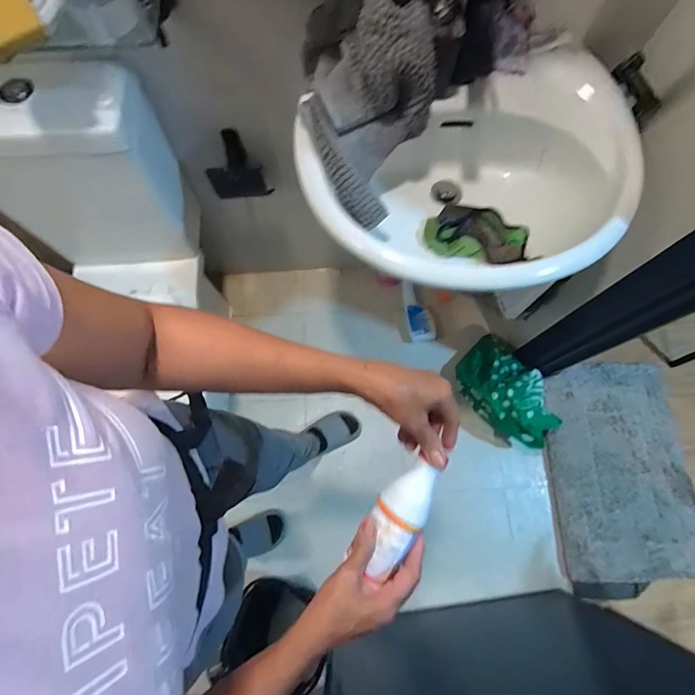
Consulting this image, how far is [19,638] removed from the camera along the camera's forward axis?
142mm

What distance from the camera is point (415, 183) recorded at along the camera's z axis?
2.502 feet

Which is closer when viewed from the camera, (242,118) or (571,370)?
(242,118)

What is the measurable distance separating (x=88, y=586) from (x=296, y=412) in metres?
1.127

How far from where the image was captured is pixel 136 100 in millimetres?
713

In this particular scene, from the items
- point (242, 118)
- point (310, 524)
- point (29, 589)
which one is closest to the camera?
point (29, 589)

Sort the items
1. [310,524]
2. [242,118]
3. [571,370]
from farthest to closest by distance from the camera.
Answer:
[571,370] > [310,524] > [242,118]

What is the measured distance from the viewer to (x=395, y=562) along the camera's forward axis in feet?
1.287

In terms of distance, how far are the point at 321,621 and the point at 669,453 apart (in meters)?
1.255

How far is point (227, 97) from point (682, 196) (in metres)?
0.940

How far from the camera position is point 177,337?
334 millimetres

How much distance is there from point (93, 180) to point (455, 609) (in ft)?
4.593

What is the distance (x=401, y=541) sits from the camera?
394 millimetres

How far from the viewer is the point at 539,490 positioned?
1.172 metres

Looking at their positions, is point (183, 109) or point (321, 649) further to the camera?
point (183, 109)

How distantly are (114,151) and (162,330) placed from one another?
521 mm

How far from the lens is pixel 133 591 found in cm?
19.2

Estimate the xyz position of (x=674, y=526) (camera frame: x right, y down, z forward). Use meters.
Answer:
(0.917, 0.502, 1.109)

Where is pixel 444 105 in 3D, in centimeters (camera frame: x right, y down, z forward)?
(15.8, -39.6, 64.5)

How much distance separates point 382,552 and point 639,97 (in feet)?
2.736

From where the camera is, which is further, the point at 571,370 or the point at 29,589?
the point at 571,370

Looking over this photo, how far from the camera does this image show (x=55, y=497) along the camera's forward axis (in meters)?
0.167

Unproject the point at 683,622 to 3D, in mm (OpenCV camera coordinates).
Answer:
(899, 737, 1057)
